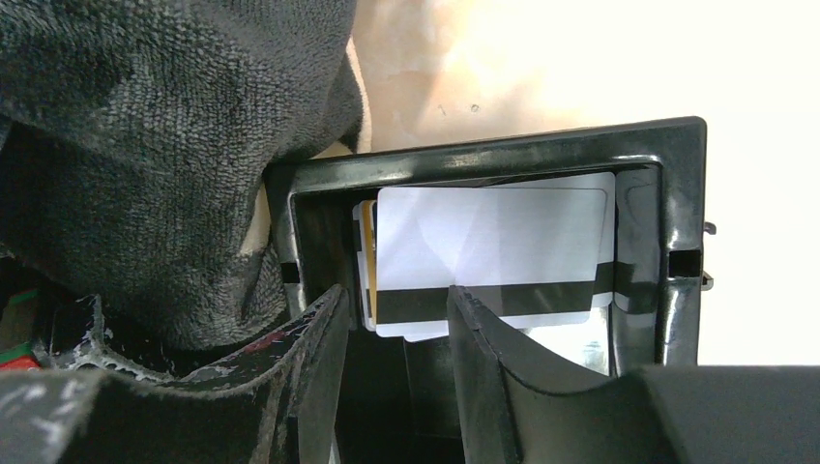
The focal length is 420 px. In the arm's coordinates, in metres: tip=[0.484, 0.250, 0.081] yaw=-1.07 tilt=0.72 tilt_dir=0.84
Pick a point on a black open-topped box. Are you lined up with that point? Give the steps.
Black open-topped box: at (504, 150)
Where the gripper would land if lowered straight down: (399, 292)
Gap right in the image ≈ 0.035 m
Gap up in the image ≈ 0.050 m
Image right, in the arm's axes = (cos(yaw), sin(yaw)) = (cos(-1.07), sin(-1.07)) = (0.480, -0.877)
Image up, in the arm's axes = (-sin(yaw), cos(yaw)) = (0.877, 0.480)
Move = gap right × image right + gap up × image up = 0.035 × (0.480, -0.877) + 0.050 × (0.877, 0.480) = (0.061, -0.007) m
Goal = tip + move = (0.484, 0.250) + (0.061, -0.007) = (0.545, 0.243) m
Length of the move = √(0.061² + (-0.007)²) = 0.061 m
Lined up (within 0.02 m)? 0.061 ≥ 0.02, so no
